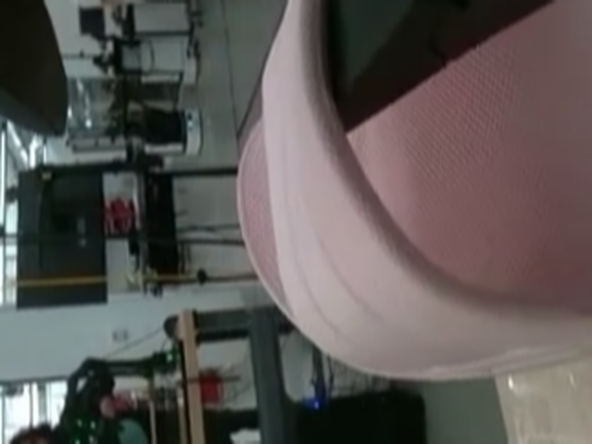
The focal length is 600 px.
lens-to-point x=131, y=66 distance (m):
5.16
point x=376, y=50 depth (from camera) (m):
0.07
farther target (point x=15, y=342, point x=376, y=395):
point x=15, y=342
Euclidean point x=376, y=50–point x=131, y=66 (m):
5.47
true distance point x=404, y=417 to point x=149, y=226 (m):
1.24
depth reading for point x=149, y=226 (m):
2.43
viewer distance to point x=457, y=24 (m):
0.07
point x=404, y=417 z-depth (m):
2.28
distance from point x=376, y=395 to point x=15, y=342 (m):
2.29
